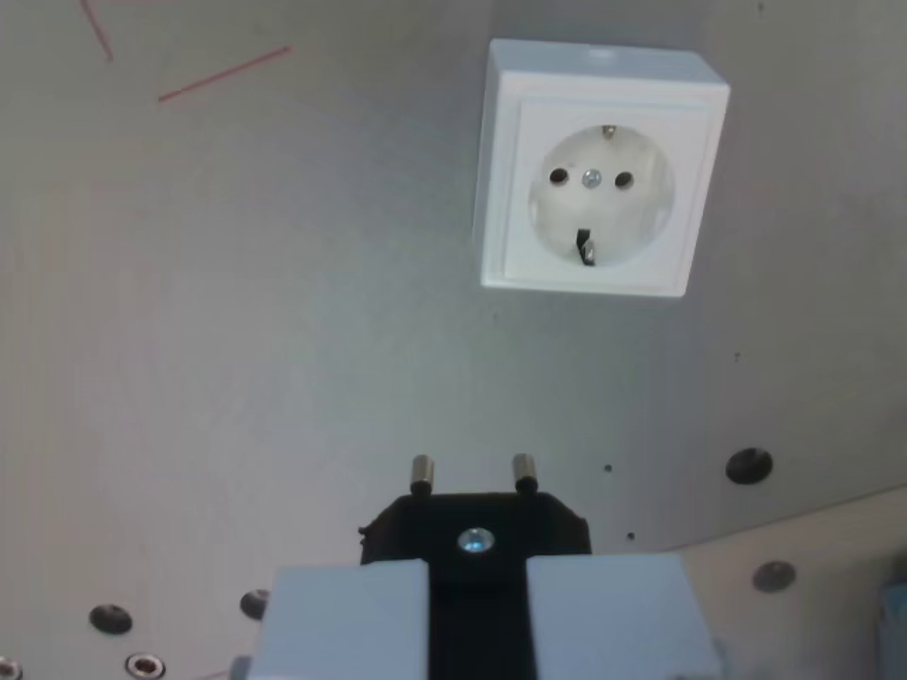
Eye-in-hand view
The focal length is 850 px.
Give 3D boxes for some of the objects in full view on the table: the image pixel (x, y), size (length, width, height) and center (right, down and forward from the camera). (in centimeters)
1. white power socket: [595, 163]; [6.2, 6.2, 5.2]; [3.9, -5.3, 25.6] cm

